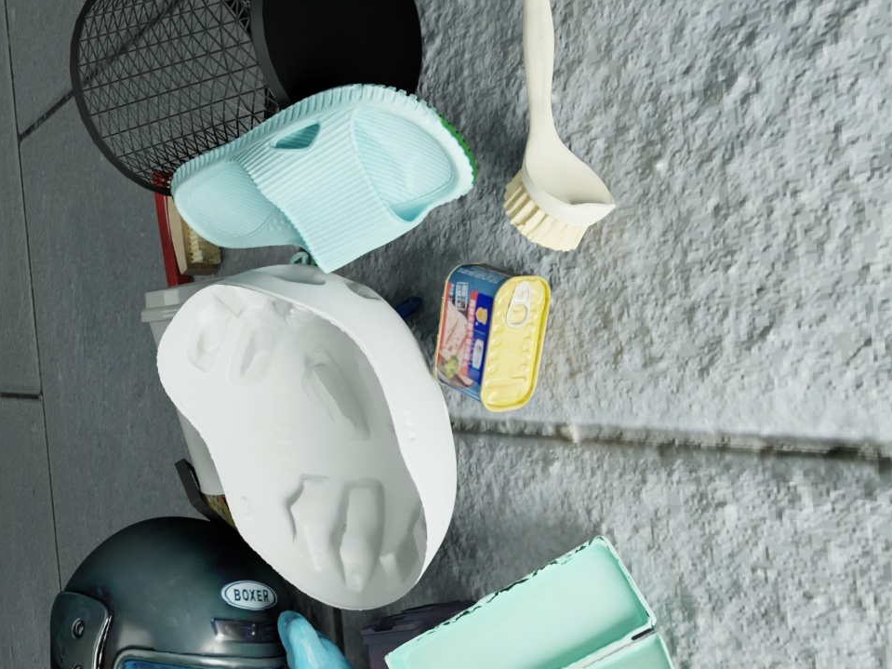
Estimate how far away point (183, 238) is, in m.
0.987
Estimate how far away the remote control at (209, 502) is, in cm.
98.4
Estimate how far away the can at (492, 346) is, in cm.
62.1
